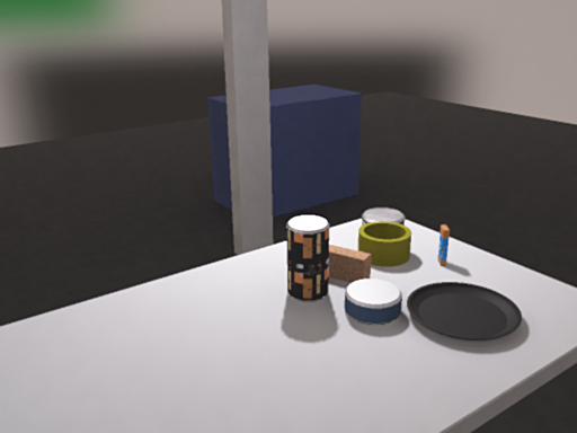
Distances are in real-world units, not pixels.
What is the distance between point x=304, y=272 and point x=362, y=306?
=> 105 mm.
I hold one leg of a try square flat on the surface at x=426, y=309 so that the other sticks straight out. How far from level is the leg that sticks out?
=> 90 deg.
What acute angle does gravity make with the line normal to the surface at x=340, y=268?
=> 90 deg.
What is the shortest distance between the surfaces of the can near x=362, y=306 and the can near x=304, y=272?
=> 37 mm.
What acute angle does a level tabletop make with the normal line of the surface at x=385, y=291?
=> 90 deg.
